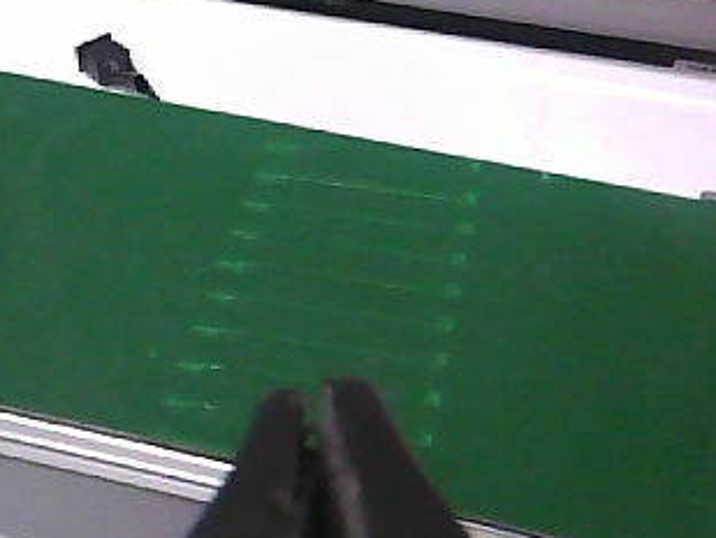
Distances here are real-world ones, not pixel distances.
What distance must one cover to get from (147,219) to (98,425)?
8.4 cm

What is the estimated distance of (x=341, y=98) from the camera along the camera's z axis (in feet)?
1.80

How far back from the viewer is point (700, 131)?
548 mm

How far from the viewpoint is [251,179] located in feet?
1.33

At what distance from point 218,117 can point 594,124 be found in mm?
205

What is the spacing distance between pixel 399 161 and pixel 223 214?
6.9cm

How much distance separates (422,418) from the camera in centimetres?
34.2

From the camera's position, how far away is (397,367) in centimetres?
35.4

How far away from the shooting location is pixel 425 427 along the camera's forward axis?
0.34 m

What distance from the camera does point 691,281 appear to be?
385 mm

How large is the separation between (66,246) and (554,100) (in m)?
0.27

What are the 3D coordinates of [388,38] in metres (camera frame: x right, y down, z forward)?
(0.016, -0.119, 0.585)

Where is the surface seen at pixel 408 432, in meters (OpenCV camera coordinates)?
(0.015, 0.047, 0.338)

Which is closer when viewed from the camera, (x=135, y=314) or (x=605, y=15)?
(x=135, y=314)

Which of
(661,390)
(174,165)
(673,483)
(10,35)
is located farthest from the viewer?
(10,35)

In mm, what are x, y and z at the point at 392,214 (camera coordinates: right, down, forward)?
(12, -19, 398)

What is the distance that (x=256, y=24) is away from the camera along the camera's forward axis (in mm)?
586

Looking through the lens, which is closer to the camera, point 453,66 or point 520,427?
point 520,427

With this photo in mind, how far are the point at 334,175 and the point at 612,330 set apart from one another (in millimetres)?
111

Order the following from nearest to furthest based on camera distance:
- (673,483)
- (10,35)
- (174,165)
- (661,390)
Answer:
(673,483) → (661,390) → (174,165) → (10,35)

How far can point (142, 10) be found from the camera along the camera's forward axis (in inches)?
23.19

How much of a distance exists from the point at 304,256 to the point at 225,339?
4.3 centimetres

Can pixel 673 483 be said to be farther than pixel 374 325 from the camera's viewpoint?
No
